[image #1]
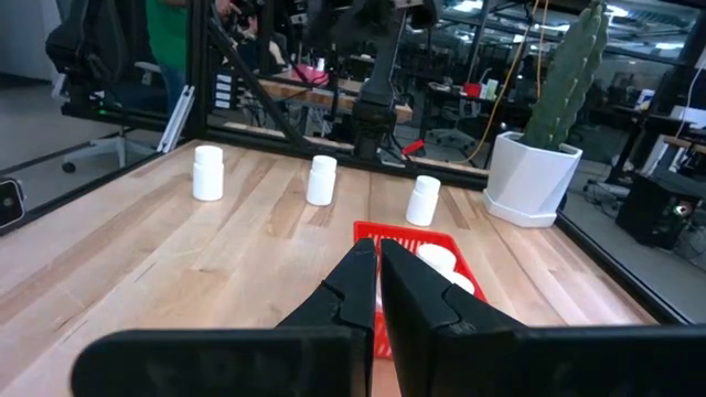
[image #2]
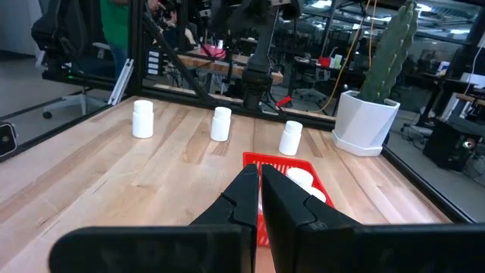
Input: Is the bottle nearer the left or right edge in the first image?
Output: left
